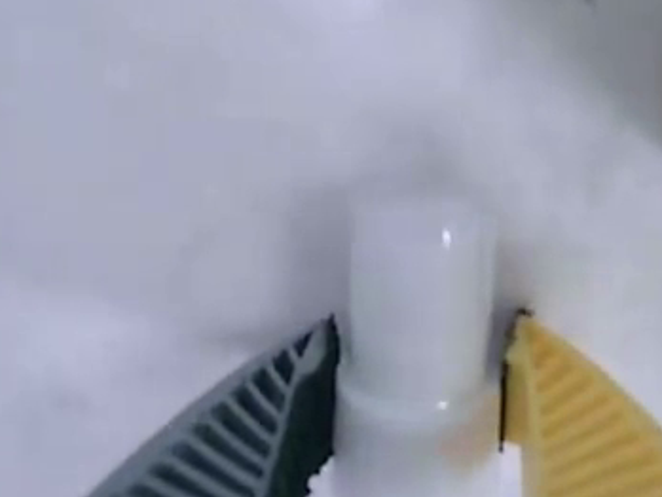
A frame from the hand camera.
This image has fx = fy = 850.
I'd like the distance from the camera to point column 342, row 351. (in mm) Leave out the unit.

123

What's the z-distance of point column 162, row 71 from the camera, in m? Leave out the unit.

0.11

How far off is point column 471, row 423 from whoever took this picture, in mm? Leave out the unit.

117

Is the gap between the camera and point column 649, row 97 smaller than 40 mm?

No

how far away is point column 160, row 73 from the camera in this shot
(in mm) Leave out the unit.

112

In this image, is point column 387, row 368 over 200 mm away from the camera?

No

